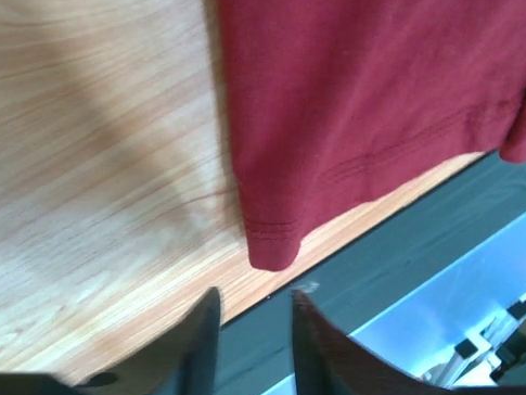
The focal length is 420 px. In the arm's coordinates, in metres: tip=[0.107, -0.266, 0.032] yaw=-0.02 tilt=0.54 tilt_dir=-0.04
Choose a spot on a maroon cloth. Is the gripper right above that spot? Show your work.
Maroon cloth: pixel (364, 80)
Spot straight below the gripper: (220, 248)
Error right in the image ≈ 0.050 m
Error up in the image ≈ 0.059 m
Image right, in the arm's axes = (cos(yaw), sin(yaw)) = (cos(-0.02), sin(-0.02)) = (1.000, -0.020)
Image up, in the arm's axes = (-sin(yaw), cos(yaw)) = (0.020, 1.000)
Move = error right × image right + error up × image up = 0.050 × (1.000, -0.020) + 0.059 × (0.020, 1.000) = (0.051, 0.058) m
Target = tip + move = (0.107, -0.266) + (0.051, 0.058) = (0.158, -0.208) m
Length of the move = √(0.051² + 0.058²) = 0.077 m
Lined up (within 0.02 m)? 0.077 ≥ 0.02, so no
